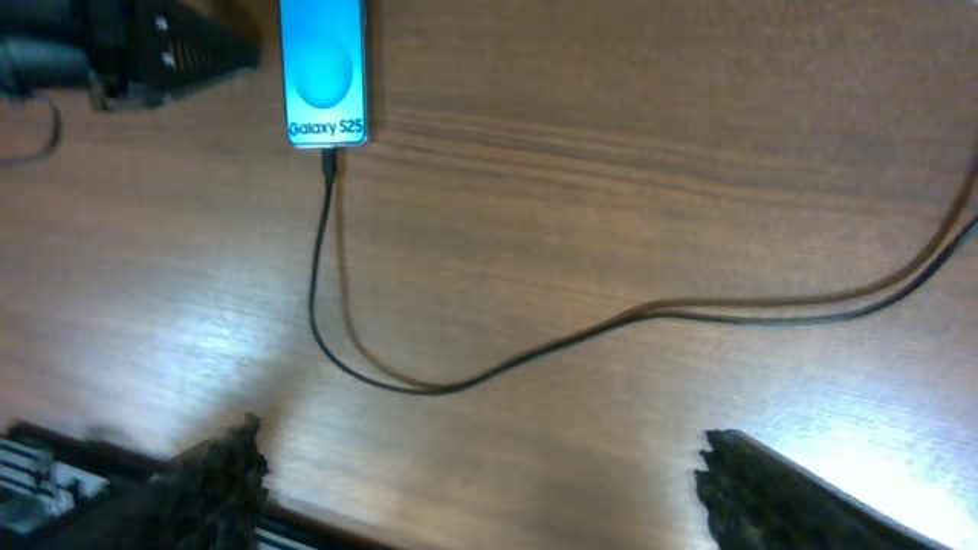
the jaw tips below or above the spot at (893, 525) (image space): above
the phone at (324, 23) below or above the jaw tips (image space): above
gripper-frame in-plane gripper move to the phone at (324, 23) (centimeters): left 11.4 and up 8.7
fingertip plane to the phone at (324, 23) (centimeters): 31.4
